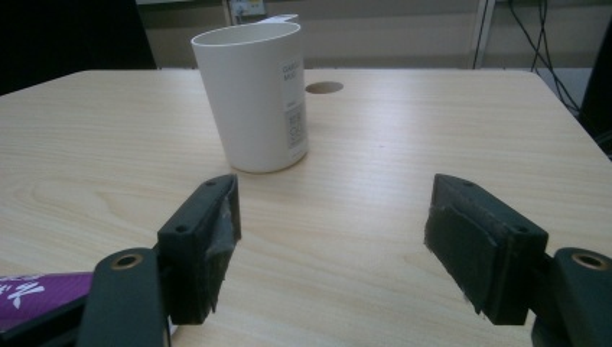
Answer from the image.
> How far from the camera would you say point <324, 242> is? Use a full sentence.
Looking through the camera, point <324, 242> is about 18.1 cm away.
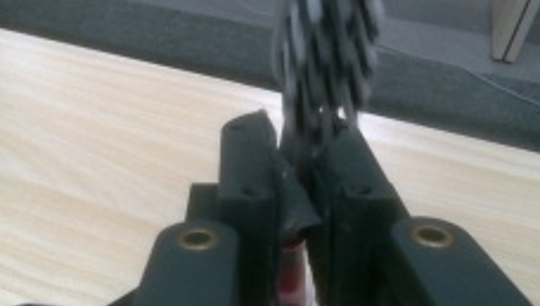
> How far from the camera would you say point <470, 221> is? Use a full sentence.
Looking through the camera, point <470, 221> is about 26.6 cm away.
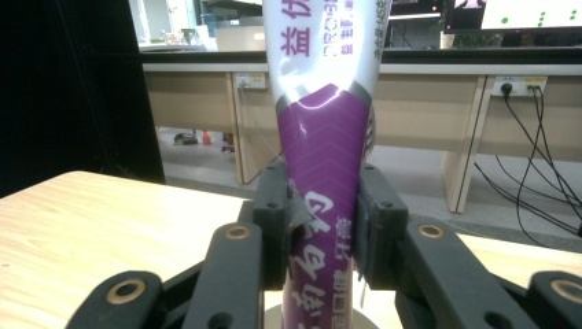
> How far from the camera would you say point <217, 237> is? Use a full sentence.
Looking through the camera, point <217, 237> is about 6.5 cm away.
